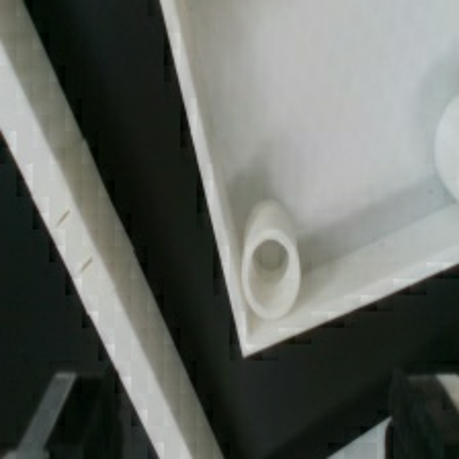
How much jaw opening does the round corner socket at pixel (271, 267) require? Round it. Tell me briefly.
About 0.03m, judging by the image.
How far away from the viewer does the round corner socket at pixel (271, 267) sit? Round it. Answer in a sentence.
The camera is 0.20m from the round corner socket at pixel (271, 267).
